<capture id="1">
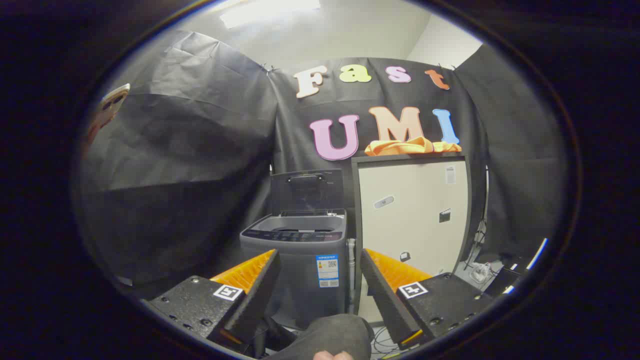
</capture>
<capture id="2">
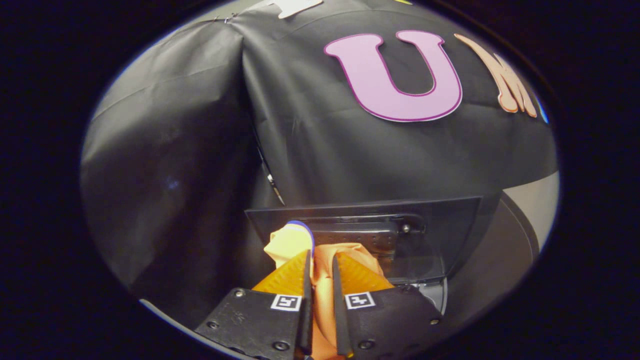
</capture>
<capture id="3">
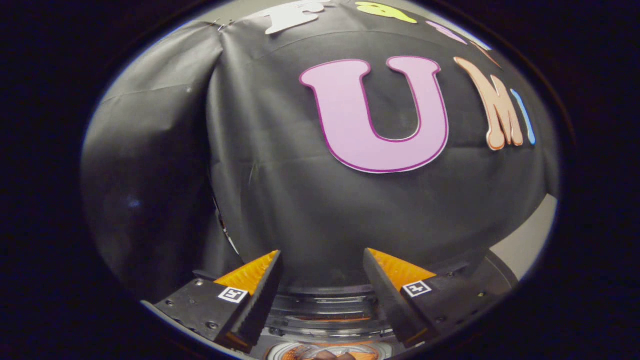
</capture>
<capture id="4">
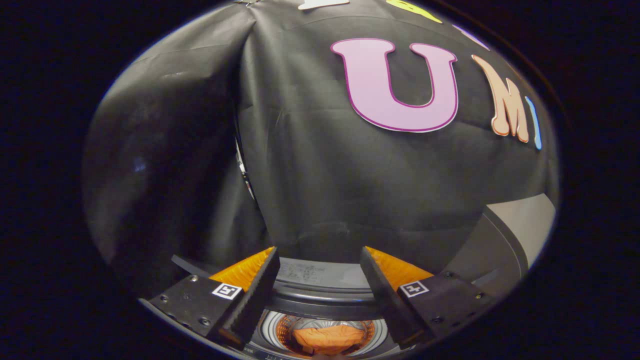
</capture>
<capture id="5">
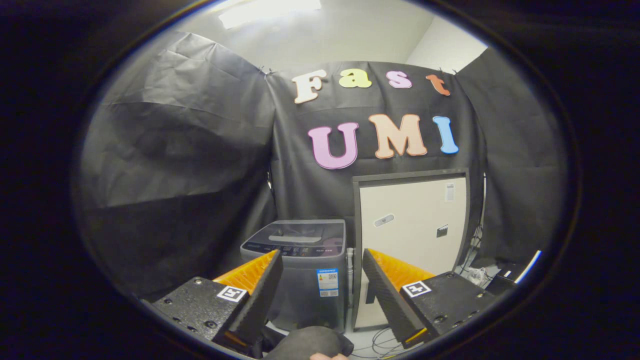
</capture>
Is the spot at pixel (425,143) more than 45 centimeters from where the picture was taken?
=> Yes
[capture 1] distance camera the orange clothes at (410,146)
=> ~37.2 centimeters
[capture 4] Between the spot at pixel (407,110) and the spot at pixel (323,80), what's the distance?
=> ~13.9 centimeters
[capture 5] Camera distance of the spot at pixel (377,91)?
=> ~57.9 centimeters
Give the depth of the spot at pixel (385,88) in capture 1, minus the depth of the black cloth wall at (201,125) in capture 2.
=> 60.6 centimeters
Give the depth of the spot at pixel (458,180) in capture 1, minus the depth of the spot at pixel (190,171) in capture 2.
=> 14.5 centimeters
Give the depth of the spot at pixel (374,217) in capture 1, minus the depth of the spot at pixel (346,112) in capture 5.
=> -20.8 centimeters
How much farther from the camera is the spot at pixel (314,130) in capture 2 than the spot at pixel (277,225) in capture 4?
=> 7.3 centimeters
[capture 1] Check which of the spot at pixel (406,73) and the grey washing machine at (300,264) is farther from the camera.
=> The spot at pixel (406,73)
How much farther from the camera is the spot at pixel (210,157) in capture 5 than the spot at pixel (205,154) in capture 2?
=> 16.4 centimeters
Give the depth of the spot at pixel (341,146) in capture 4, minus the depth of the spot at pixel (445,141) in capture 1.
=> -52.3 centimeters
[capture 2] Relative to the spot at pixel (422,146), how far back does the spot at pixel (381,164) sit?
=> ~6.0 centimeters
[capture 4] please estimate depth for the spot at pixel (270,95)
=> ~22.3 centimeters
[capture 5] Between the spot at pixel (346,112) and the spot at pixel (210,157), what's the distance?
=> ~54.1 centimeters
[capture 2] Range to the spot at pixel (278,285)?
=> ~8.0 centimeters
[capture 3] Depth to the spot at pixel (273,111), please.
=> ~30.9 centimeters
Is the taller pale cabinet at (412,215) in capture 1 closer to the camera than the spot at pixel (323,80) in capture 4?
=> No
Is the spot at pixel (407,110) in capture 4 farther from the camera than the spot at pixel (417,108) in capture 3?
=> No
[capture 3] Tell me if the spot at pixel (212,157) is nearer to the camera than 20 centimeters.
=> No
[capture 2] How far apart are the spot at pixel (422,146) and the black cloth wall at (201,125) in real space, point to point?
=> ~47.0 centimeters
